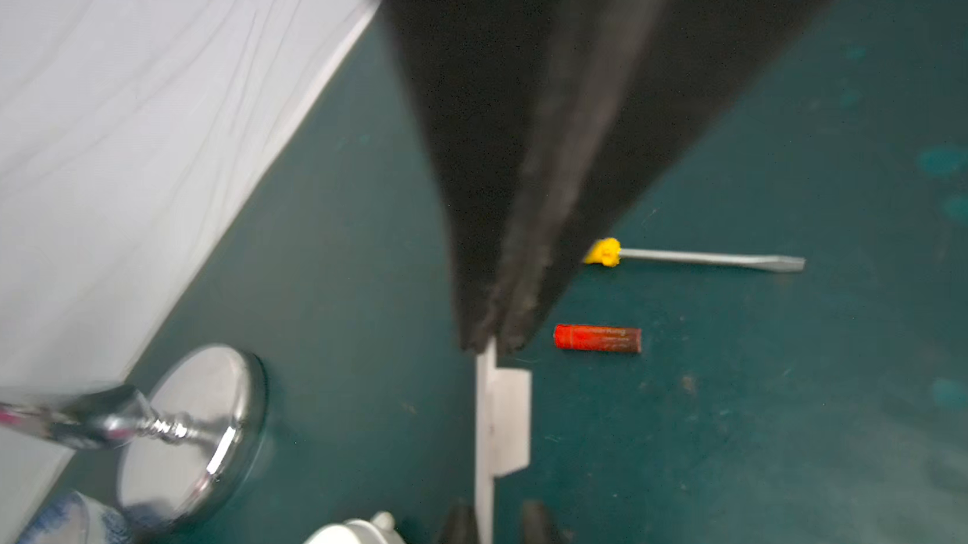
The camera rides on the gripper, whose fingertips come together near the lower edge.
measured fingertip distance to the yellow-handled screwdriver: 19.2 centimetres
